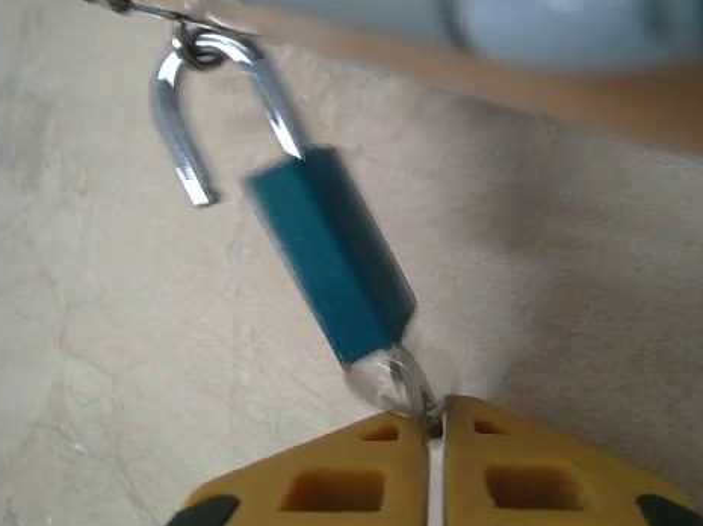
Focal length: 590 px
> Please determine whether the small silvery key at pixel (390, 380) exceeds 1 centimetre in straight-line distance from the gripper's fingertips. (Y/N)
Y.
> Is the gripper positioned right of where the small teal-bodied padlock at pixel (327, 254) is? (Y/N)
Y.
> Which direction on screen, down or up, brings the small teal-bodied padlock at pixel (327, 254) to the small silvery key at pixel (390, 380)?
down
